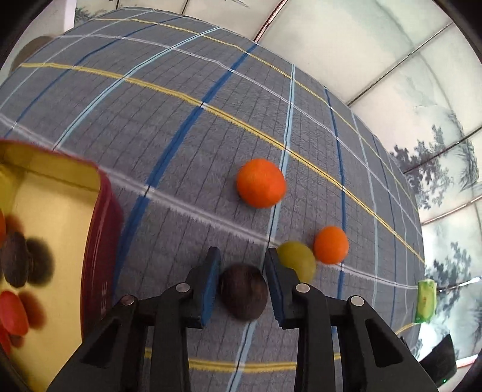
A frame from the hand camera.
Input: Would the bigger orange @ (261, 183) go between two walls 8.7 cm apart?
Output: yep
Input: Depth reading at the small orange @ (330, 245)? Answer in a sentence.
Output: In camera coordinates, the small orange @ (330, 245) has a depth of 15.0 cm.
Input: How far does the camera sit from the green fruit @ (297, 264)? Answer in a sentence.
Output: The distance from the camera to the green fruit @ (297, 264) is 12.8 cm.
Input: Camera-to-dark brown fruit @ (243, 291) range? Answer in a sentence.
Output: Along the camera's viewing axis, the dark brown fruit @ (243, 291) is 10.8 cm out.
